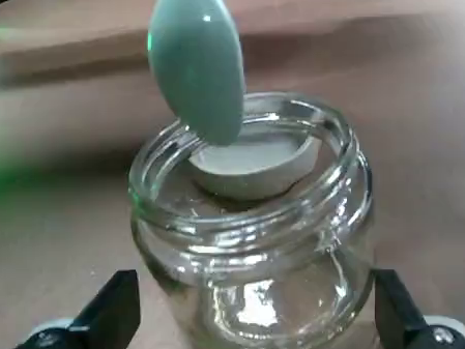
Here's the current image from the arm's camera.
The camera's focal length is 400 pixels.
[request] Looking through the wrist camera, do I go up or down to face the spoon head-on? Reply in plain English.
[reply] Needs to go up.
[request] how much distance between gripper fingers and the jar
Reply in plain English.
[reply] 0.02 meters, roughly.
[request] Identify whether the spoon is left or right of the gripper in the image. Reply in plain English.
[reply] Left, that's it.
